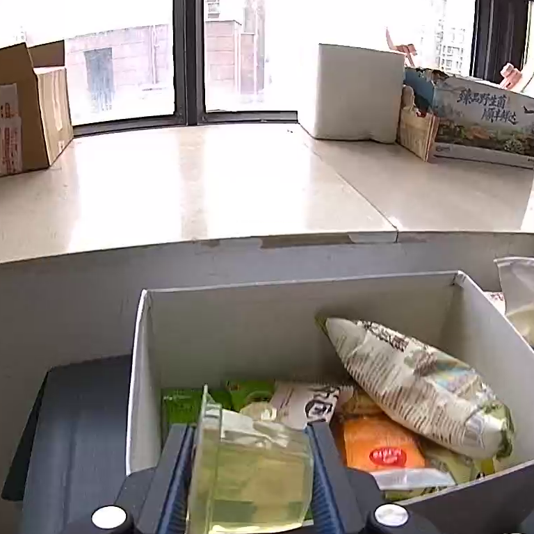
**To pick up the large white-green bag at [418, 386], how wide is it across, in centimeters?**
6.4 cm

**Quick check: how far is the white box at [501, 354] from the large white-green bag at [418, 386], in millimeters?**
89 mm

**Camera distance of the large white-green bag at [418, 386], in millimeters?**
294 mm

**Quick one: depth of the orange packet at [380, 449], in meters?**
0.284 m

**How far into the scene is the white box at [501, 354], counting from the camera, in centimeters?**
31.1 cm

